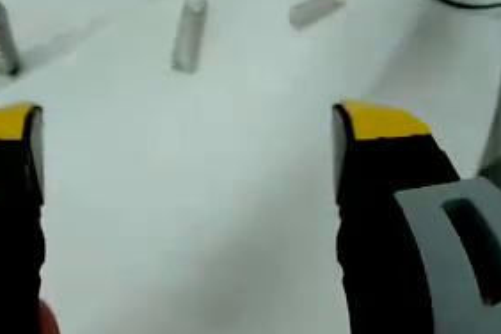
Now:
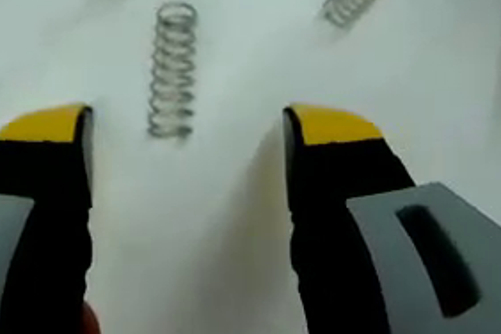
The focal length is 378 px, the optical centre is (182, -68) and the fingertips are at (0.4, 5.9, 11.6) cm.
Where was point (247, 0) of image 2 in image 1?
[241, 7]
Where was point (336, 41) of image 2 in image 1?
[293, 37]
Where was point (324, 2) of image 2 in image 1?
[290, 10]
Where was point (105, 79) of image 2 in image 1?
[139, 50]
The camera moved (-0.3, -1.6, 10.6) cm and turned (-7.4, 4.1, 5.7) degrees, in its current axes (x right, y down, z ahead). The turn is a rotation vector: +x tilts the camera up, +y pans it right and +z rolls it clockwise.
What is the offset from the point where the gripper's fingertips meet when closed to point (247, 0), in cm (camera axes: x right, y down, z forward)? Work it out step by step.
In image 1: (241, 7)
Lens distortion: small
Without the rotation = (241, 7) rotated by (7.4, -4.1, -5.7) degrees = (217, -48)
Shift in y = -48 - 0 = -48 px
Pixels from centre = -48 - (-68) = 20 px
Depth = (focal length · move down - pixels from centre · move ahead) / shift = (378 · (-1.6) - 20 · 10.6) / (-48) = (-604.8 - 212) / (-48) = -816.8 / (-48) = 17.0 cm
Right of the camera = (x - centre x) · depth / focal length = (247 - 182) · 17.0 / 378 = 2.9 cm
Down from the camera = (y - centre y) · depth / focal length = (0 - (-68)) · 17.0 / 378 = 3.1 cm
Offset = (right, down, depth) - fingertips = (2.9, 3.1, 17.0) - (0.4, 5.9, 11.6) = (2.5, -2.8, 5.4) cm
Would the fingertips close on that exact spot? no
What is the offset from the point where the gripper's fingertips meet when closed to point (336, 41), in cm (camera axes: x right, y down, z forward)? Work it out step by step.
In image 1: (293, 37)
Lens distortion: large, but it has little effect on this depth
Without the rotation = (293, 37) rotated by (7.4, -4.1, -5.7) degrees = (269, -25)
Shift in x = 269 - 336 = -67 px
Pixels from centre = 269 - 182 = 87 px
Depth = (focal length · move right - pixels from centre · move ahead) / shift = (378 · (-0.3) - 87 · 10.6) / (-67) = (-113.4 - 922.2) / (-67) = -1035.6 / (-67) = 15.5 cm
Right of the camera ≈ 6.9 cm
Down from the camera ≈ 4.9 cm
Offset = (right, down, depth) - fingertips = (6.9, 4.9, 15.5) - (0.4, 5.9, 11.6) = (6.5, -1.0, 3.9) cm
Would the fingertips close on that exact spot? no
